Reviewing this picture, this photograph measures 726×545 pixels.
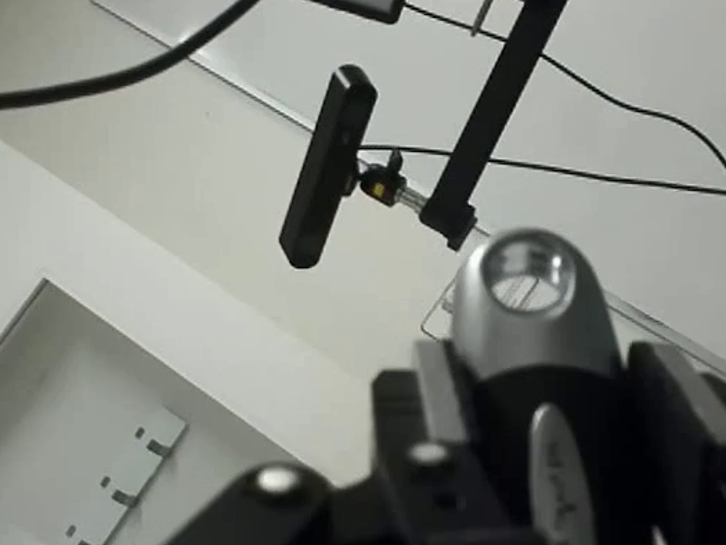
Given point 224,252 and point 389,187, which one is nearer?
point 389,187

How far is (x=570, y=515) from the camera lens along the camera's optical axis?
139 mm

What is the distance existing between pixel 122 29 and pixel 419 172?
1401 millimetres

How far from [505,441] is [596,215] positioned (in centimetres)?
162.5

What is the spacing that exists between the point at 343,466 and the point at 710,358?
24.35 inches

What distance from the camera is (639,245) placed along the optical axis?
5.586 ft

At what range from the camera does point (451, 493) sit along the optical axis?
118 millimetres

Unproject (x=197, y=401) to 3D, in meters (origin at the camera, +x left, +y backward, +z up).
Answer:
(0.291, -1.774, -0.227)

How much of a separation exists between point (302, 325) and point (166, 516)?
1.329 feet

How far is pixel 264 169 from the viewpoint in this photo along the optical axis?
1866 millimetres

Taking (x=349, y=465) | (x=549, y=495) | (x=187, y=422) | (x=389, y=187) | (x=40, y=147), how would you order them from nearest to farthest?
(x=549, y=495), (x=389, y=187), (x=349, y=465), (x=187, y=422), (x=40, y=147)

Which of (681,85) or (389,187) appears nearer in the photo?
(389,187)

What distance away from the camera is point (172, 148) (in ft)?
6.293

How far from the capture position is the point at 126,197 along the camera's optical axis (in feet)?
6.285

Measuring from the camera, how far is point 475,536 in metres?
0.103

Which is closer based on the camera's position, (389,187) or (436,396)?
(436,396)

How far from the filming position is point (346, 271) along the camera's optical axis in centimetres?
178.3

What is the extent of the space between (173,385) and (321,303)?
0.299m

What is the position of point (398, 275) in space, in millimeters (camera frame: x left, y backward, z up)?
(-62, -1763, -6)

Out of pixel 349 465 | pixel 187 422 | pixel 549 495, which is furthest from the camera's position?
pixel 187 422

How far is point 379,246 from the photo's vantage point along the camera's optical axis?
1.780m

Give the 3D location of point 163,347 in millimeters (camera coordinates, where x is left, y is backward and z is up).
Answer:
(337, -1713, -128)

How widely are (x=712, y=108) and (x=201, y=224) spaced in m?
0.922
